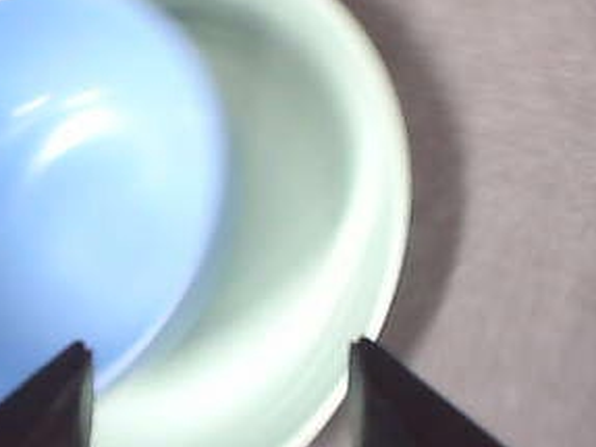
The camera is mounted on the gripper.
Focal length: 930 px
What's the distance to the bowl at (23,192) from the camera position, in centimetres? Approx. 32.3 cm.
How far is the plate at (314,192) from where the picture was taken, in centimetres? Approx. 29.3 cm.
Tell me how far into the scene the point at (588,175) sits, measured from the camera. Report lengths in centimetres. Approx. 27.5 cm.
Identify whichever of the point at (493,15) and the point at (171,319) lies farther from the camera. The point at (493,15).
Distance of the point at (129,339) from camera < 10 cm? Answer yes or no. No.
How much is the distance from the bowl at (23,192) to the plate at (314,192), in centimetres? Approx. 10.6 cm.
